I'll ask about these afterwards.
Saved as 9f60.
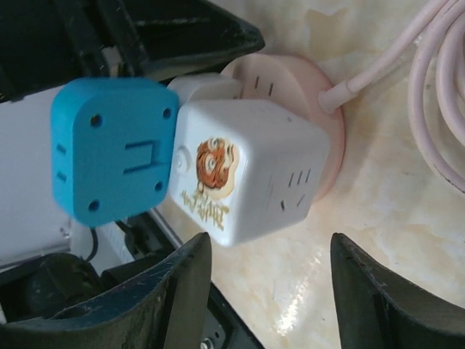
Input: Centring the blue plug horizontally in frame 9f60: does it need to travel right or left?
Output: right
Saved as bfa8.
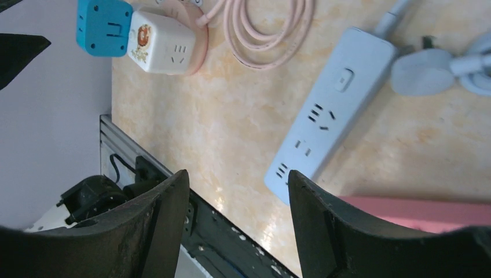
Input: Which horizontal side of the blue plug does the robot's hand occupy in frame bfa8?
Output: right
